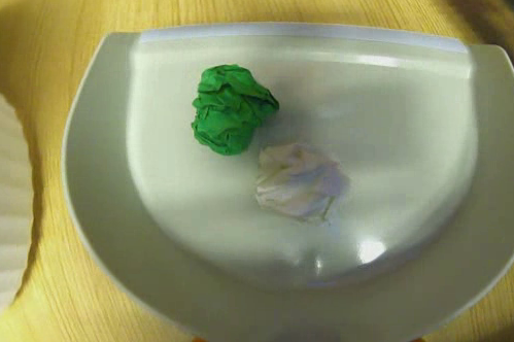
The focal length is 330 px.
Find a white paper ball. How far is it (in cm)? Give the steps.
Pixel: (301, 179)
Edges: (258, 166), (341, 196)
Size in pixels = sqrt((341 - 258)^2 + (196 - 166)^2) = 88 px
Real size: about 3.6 cm
Depth = focal length * real size / size in pixels = 330 * 3.6 / 88 = 13.5 cm
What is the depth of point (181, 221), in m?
0.13
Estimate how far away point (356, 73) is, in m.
0.14
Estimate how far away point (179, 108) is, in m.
0.14
